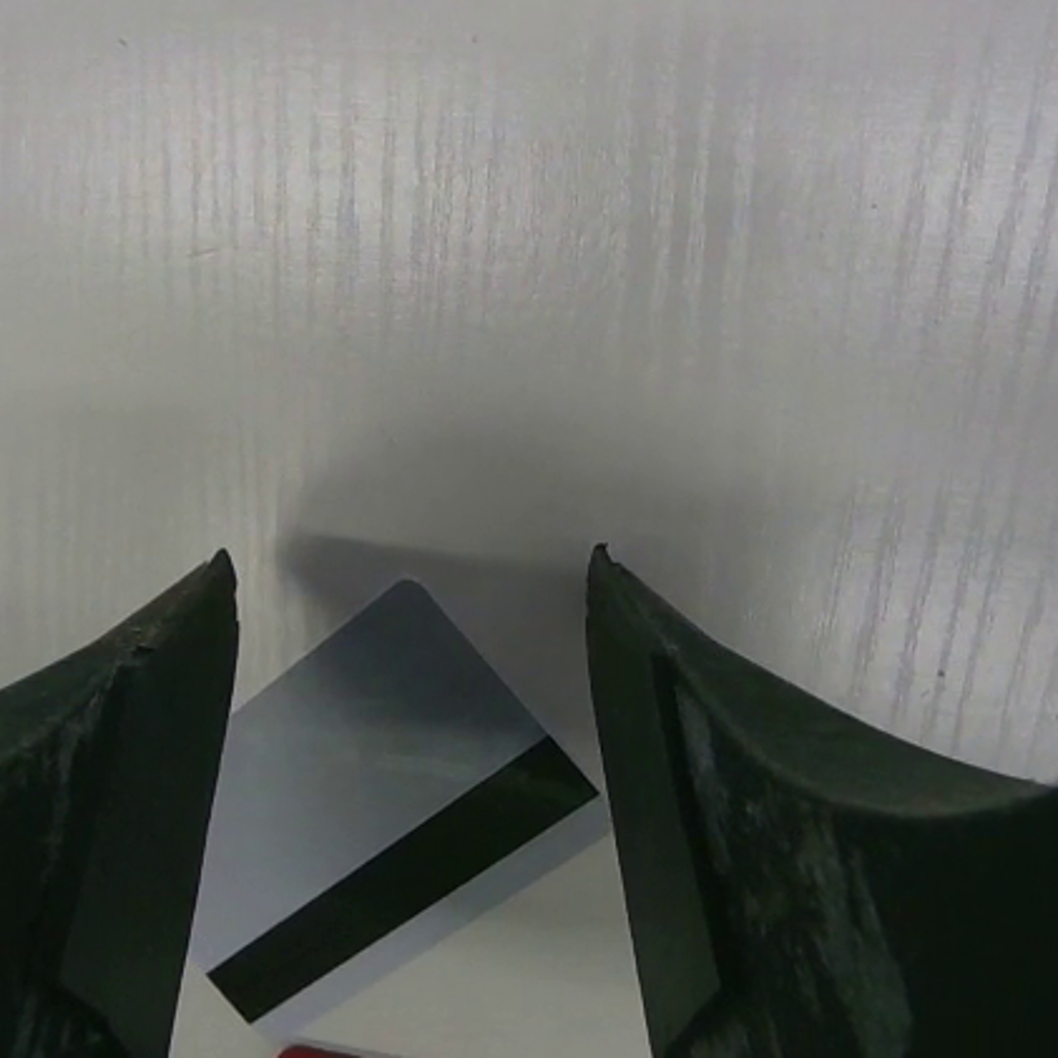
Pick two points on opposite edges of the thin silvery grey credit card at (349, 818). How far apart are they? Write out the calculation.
Actual size ≈ 5.2 cm
Opposite edges: (255, 700), (443, 935)
Size in the image = √((443 − 255)² + (935 − 700)²) = 301 px
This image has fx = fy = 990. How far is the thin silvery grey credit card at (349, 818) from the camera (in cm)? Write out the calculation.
Depth = focal length × actual size / size in the image = 990 × 5.2 / 301 = 17.1 cm
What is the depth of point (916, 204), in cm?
13.3
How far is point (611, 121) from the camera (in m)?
0.140
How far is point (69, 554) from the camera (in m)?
0.172
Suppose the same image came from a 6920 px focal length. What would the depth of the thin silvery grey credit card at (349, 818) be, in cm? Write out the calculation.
Depth = focal length × actual size / size in the image = 6920 × 5.2 / 301 = 119.5 cm
